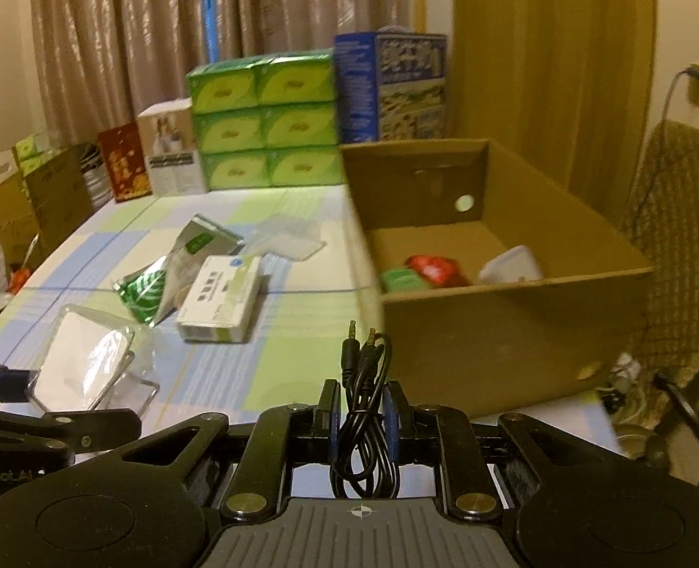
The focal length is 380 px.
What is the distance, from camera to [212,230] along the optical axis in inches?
20.37

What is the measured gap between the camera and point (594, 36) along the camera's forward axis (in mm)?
591

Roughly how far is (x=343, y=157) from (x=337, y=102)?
8.50 inches

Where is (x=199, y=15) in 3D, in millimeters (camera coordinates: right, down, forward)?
(-606, -1081, 1223)

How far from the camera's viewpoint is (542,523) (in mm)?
47

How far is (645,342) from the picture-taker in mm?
632

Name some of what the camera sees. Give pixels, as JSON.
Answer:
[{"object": "coiled black audio cable", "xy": [364, 405]}]

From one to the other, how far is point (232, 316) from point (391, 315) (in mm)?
212

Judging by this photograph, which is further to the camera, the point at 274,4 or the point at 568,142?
the point at 274,4

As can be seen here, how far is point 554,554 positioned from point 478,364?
0.218 meters

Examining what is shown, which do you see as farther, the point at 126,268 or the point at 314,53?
the point at 314,53

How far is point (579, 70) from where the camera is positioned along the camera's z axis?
64.4 centimetres

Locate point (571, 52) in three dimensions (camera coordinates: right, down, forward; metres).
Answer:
(0.461, -0.494, 0.623)

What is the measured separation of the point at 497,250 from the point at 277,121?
1.389 ft

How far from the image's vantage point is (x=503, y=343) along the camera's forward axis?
9.51 inches

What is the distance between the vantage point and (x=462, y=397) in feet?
0.884

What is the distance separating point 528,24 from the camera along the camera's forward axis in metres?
0.604

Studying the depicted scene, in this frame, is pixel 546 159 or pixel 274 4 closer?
pixel 546 159
